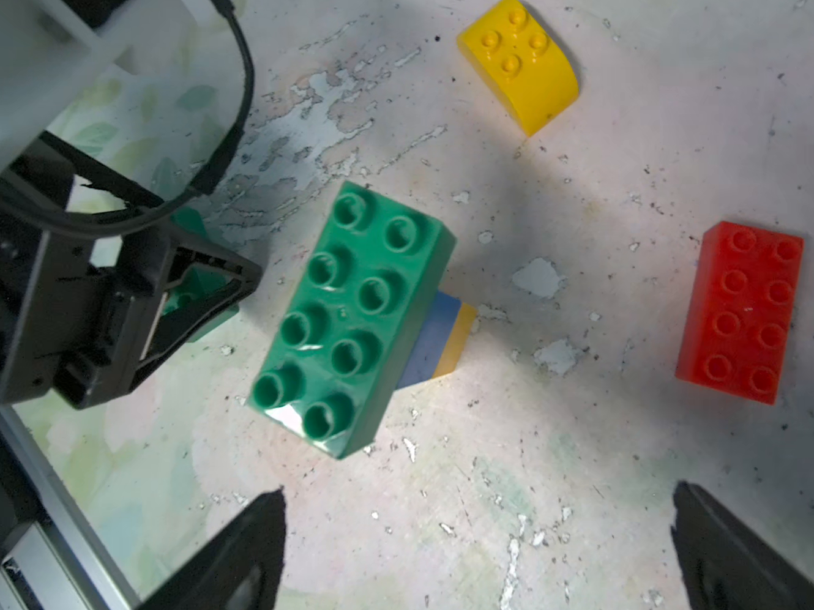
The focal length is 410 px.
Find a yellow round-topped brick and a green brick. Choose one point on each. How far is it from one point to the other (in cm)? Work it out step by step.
Yellow round-topped brick: at (522, 67), depth ≈ 20.0 cm
Green brick: at (355, 314), depth ≈ 11.1 cm
Gap across the image ≈ 11.7 cm
Depth gap = 20.0 - 11.1 = 8.9 cm
Total distance = √(gap across the image² + depth gap²) = √(11.7² + 8.9²) = 14.7 cm
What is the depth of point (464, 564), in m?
0.187
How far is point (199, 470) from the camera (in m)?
0.215
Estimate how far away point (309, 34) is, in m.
0.245
